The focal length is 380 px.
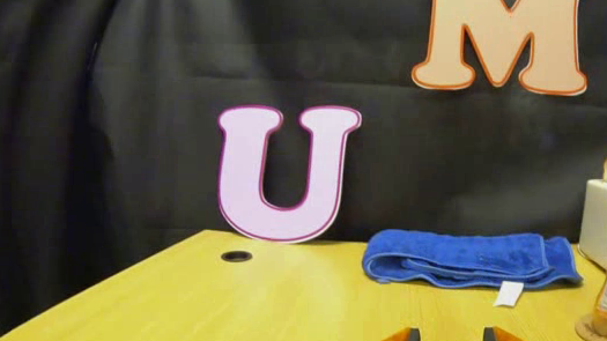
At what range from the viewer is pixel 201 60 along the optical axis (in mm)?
754

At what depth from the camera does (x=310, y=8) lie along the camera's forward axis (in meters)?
0.682

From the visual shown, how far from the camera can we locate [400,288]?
45.8 centimetres

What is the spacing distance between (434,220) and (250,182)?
369 millimetres

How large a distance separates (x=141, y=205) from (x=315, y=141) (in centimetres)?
42.0

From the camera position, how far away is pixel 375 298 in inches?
16.98

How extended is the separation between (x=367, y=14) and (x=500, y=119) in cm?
34.0

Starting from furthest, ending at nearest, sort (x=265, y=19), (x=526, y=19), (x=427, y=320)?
(x=265, y=19) → (x=526, y=19) → (x=427, y=320)

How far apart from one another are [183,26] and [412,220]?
68.8cm

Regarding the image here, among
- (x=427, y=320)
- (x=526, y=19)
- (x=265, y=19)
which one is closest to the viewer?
(x=427, y=320)

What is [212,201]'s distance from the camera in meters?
0.775

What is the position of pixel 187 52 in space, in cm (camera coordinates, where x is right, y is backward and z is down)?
(-27.6, -76.0, -27.8)

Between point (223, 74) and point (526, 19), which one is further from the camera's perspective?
point (223, 74)

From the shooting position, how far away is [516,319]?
0.325 meters

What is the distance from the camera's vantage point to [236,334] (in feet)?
1.151

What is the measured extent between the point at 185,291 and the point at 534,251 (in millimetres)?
506

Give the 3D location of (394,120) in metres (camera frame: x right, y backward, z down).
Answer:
(0.162, -0.650, -0.103)

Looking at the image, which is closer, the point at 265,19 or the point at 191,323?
the point at 191,323

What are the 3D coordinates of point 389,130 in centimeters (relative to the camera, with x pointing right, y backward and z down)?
(15.3, -65.6, -8.4)

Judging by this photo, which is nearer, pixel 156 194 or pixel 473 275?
pixel 473 275

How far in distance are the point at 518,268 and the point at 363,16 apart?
569mm

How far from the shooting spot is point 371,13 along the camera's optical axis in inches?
25.22

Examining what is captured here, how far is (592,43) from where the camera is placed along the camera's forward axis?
0.518 meters
